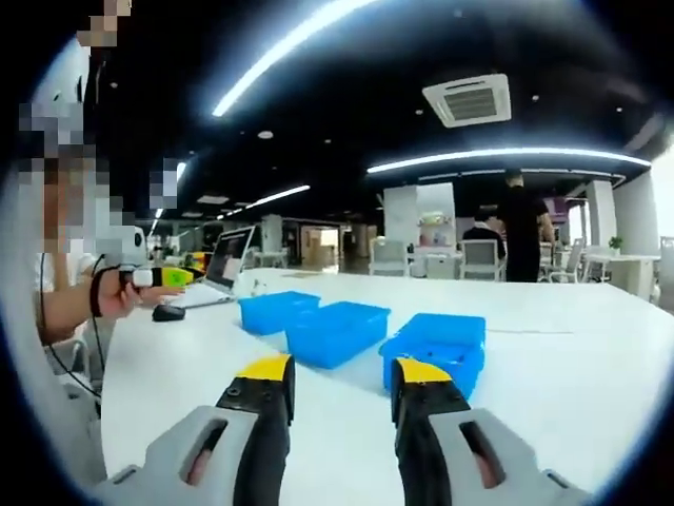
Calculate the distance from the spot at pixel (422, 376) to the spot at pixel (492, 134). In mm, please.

3672 mm

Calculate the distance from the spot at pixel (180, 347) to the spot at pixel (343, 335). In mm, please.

298 mm

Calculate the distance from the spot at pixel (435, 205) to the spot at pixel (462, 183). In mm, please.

1315 mm

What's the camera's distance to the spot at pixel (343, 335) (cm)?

29.7 cm

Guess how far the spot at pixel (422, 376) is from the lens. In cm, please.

8.4 cm

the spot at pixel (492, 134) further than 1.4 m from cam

yes

